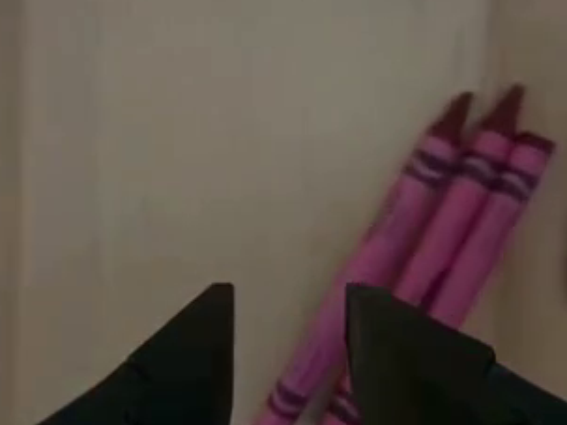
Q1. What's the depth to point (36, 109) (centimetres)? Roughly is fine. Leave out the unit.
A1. 14

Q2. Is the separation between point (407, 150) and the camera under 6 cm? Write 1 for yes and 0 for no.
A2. 0

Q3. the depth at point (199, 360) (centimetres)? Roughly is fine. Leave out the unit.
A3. 7

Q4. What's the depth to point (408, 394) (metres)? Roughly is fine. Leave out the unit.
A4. 0.08

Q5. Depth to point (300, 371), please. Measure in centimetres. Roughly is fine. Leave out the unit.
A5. 14

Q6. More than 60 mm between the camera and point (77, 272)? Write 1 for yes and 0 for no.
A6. 1

